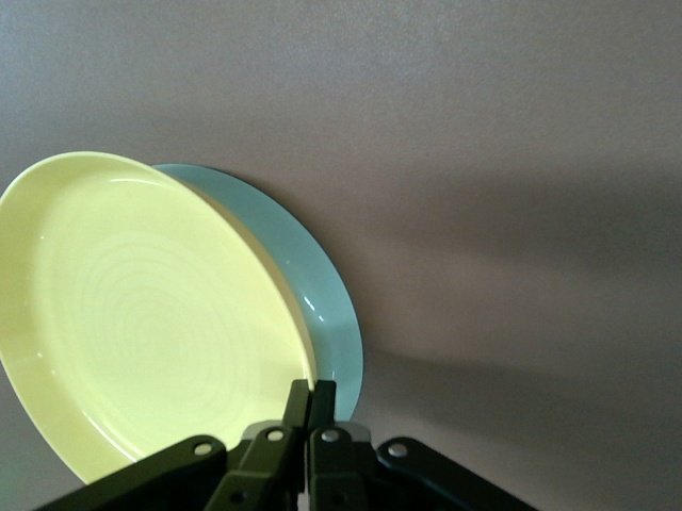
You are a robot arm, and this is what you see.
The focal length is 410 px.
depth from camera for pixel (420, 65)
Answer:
I'd estimate 14.6 cm.
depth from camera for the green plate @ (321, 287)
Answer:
I'd estimate 17.5 cm.
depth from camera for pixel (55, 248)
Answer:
I'd estimate 19.0 cm.
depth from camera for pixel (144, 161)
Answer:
I'd estimate 19.7 cm.
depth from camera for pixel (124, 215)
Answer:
I'd estimate 17.2 cm.
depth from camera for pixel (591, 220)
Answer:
I'd estimate 14.5 cm.
